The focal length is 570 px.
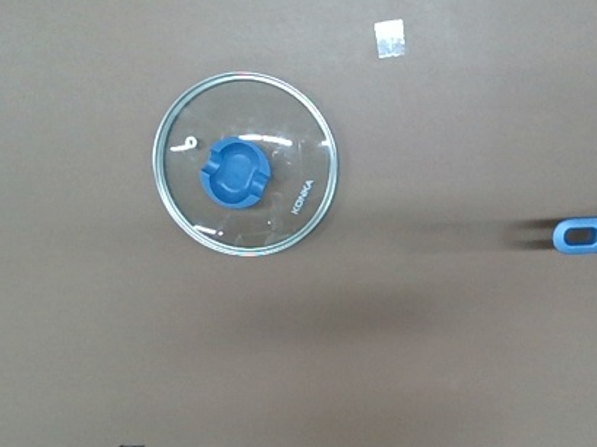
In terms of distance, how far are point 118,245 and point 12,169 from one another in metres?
0.12

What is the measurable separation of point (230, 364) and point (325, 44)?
33.0cm

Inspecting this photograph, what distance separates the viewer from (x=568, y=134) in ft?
1.67

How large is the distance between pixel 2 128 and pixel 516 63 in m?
0.48

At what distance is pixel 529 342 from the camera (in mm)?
553

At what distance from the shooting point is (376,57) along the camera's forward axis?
514mm

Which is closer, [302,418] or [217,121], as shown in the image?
[217,121]

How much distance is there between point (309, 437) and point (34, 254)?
337 millimetres

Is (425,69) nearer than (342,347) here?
Yes

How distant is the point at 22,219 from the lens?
0.57 meters

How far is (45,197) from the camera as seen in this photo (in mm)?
568

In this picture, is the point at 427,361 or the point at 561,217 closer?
the point at 561,217

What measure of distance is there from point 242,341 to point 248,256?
0.294 feet

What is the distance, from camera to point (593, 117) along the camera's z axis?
0.51m

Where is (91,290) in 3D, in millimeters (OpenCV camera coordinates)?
(-206, 68, 584)

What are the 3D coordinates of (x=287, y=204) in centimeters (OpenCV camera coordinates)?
(-0.9, -1.8, 54.4)

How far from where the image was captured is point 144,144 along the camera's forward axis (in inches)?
21.63

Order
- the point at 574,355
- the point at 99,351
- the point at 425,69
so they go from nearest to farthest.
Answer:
1. the point at 425,69
2. the point at 574,355
3. the point at 99,351

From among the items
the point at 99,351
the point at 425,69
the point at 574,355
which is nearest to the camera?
the point at 425,69

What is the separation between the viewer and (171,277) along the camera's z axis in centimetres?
57.4

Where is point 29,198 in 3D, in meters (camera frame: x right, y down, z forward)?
(-0.257, -0.023, 0.570)

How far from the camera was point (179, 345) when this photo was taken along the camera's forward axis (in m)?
0.59

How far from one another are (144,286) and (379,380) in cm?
25.7
